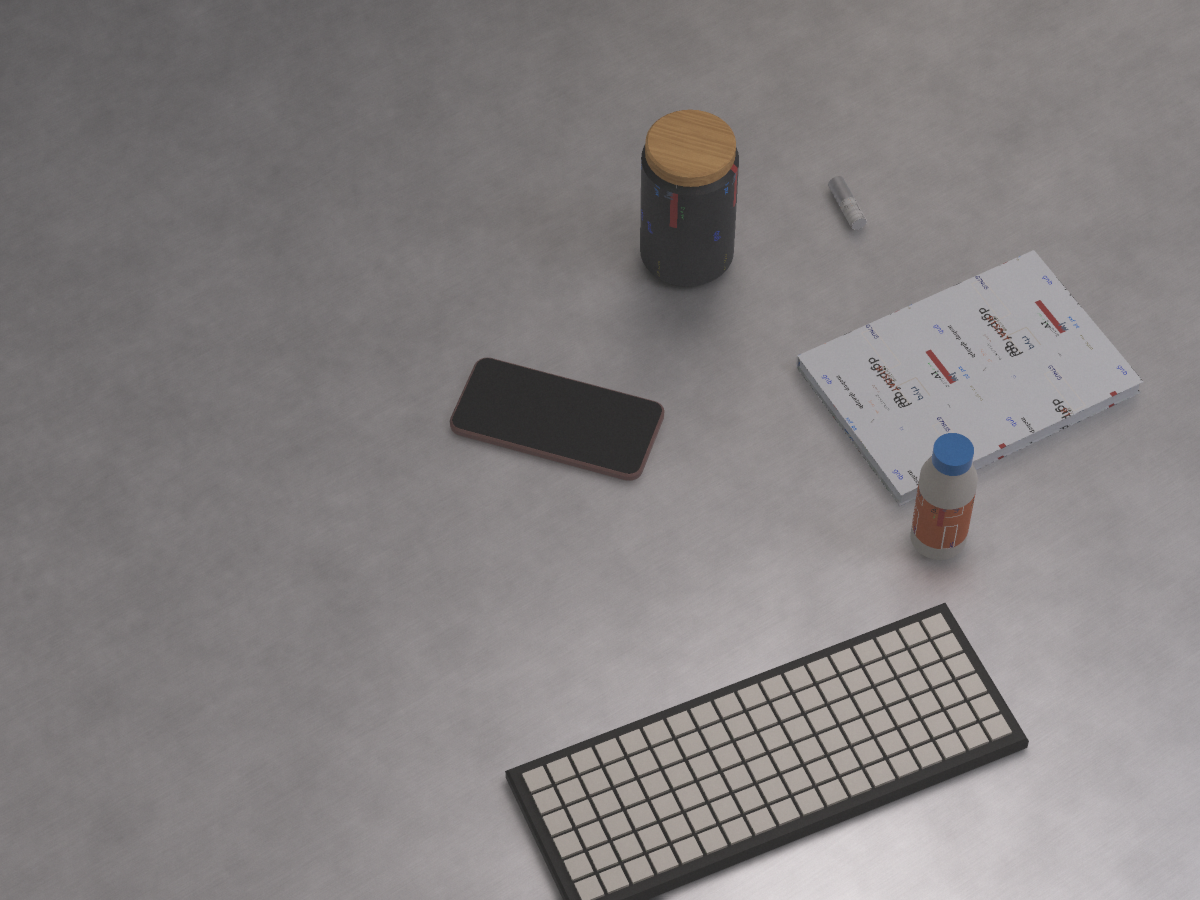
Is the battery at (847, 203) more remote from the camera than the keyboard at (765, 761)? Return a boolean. true
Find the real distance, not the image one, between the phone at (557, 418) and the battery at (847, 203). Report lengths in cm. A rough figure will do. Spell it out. thirty-two centimetres
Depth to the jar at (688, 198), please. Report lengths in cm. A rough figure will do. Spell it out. two hundred fourteen centimetres
